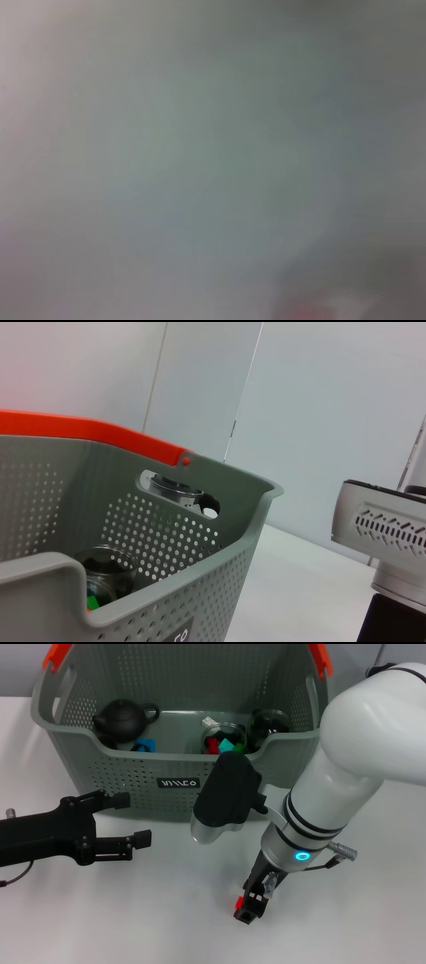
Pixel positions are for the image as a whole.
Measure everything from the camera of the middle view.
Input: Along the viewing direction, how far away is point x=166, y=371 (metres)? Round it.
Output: 0.64 m
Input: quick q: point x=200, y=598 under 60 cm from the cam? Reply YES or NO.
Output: YES
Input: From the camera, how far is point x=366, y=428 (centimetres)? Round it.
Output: 84 cm
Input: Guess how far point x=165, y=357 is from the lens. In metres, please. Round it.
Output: 0.63 m
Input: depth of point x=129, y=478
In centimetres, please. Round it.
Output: 48 cm
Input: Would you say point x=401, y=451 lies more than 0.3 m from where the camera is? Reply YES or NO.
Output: YES
